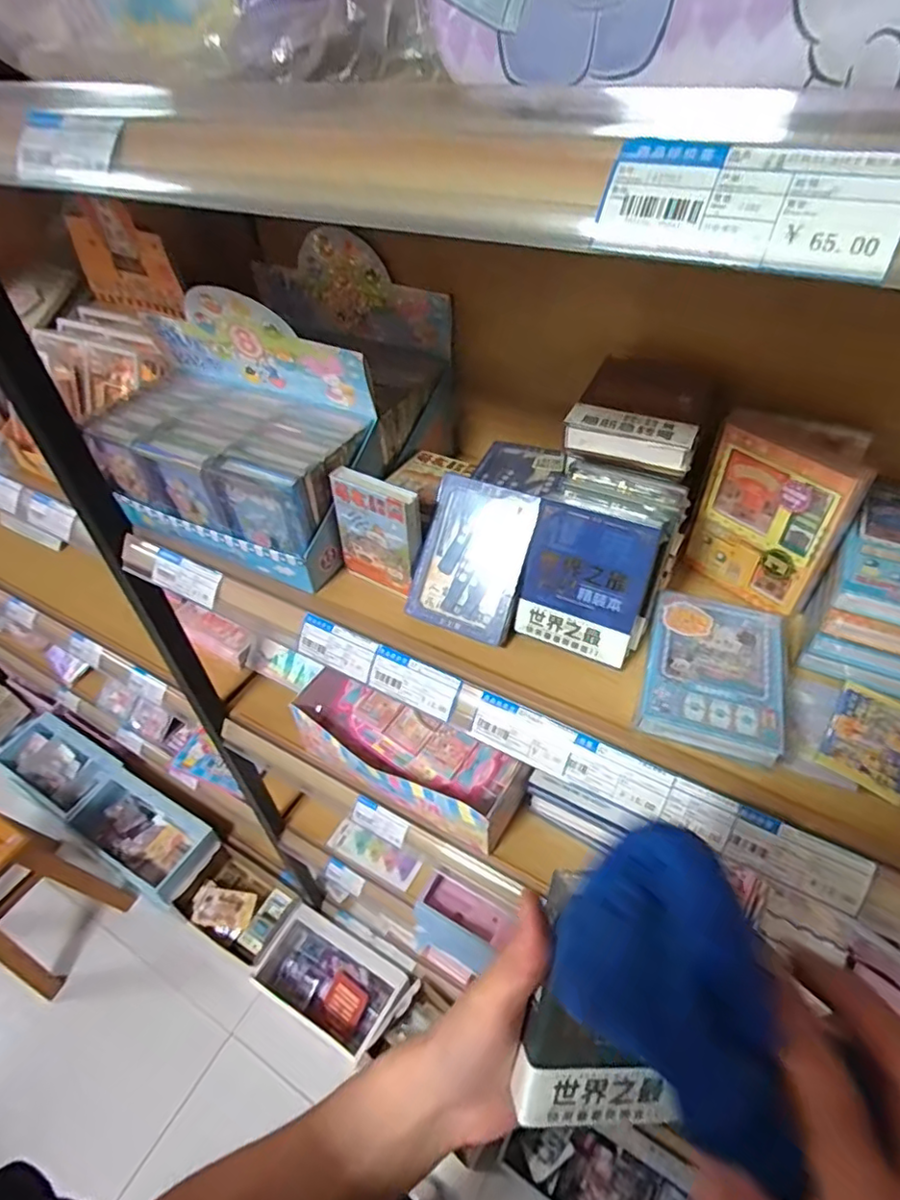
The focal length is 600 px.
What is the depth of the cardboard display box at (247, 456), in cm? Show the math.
Edges: (83, 429), (336, 528)
Actual span ≈ 25.6 cm
Span in pixels = √((336 − 83)² + (528 − 429)²) = 272 px
Depth = focal length × actual span ÷ span in pixels = 600 × 25.6 ÷ 272 = 56.5 cm
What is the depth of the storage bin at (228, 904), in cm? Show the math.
Edges: (196, 876), (276, 933)
Actual span ≈ 23.6 cm
Span in pixels = √((276 − 196)² + (933 − 876)²) = 98 px
Depth = focal length × actual span ÷ span in pixels = 600 × 23.6 ÷ 98 = 144.5 cm
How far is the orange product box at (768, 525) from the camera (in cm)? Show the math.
Edges: (808, 422), (753, 608)
Actual span ≈ 15.8 cm
Span in pixels = √((808 − 753)² + (608 − 422)²) = 194 px
Depth = focal length × actual span ÷ span in pixels = 600 × 15.8 ÷ 194 = 48.9 cm
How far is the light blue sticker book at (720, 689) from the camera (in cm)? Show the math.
Edges: (645, 665), (785, 698)
Actual span ≈ 10.5 cm
Span in pixels = √((785 − 645)² + (698 − 665)²) = 144 px
Depth = focal length × actual span ÷ span in pixels = 600 × 10.5 ÷ 144 = 43.8 cm
